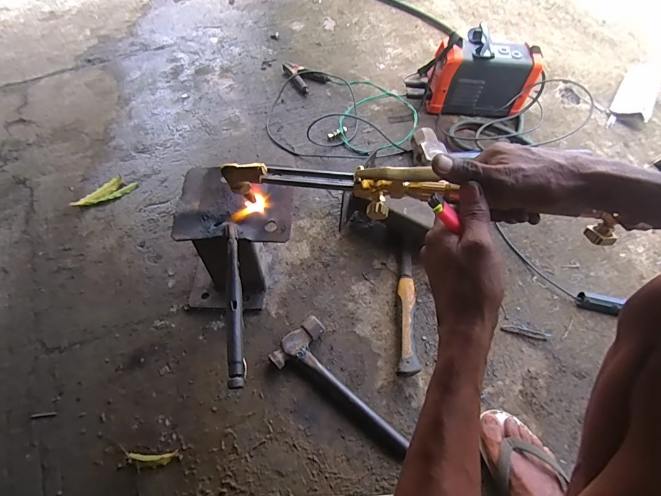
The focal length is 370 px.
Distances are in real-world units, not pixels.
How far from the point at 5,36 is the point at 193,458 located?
4.279 ft

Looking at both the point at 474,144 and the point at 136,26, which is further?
the point at 136,26

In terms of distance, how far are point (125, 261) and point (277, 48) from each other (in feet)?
2.532

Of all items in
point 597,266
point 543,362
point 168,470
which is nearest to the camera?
point 168,470

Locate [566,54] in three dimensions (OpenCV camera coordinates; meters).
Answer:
(0.774, -0.635, 1.222)

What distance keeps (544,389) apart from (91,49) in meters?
1.411

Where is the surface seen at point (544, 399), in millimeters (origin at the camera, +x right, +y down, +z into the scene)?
(349, 247, 608)

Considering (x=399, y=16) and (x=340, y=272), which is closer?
(x=340, y=272)

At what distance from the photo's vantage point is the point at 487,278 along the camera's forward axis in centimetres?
29.7

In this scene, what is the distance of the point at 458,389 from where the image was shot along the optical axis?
0.969 ft

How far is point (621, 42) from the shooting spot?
131.8 cm

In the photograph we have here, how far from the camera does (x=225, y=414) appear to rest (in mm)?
596

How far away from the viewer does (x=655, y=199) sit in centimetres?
28.0

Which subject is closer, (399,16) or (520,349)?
(520,349)

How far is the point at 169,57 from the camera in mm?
1087

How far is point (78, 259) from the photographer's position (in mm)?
734

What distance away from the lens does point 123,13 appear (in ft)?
3.874

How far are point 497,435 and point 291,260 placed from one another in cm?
45.7

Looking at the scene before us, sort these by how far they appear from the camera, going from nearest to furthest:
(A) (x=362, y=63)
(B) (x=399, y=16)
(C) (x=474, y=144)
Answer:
(C) (x=474, y=144)
(A) (x=362, y=63)
(B) (x=399, y=16)

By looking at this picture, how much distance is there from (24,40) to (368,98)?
101.8 centimetres

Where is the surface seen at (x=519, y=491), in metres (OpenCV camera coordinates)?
(0.249, 0.320, 0.490)

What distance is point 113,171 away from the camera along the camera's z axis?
85.7cm

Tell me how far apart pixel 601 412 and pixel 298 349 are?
0.412 meters
